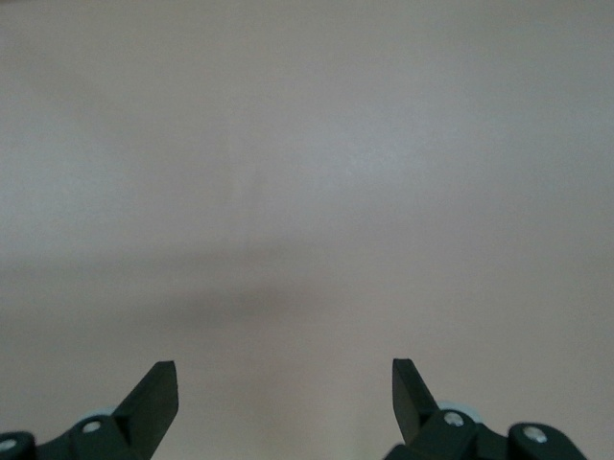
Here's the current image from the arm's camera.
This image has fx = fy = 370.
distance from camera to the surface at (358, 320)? 66.5 cm
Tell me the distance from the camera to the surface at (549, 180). 63.0 cm
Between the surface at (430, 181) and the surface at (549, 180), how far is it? 20.4 cm
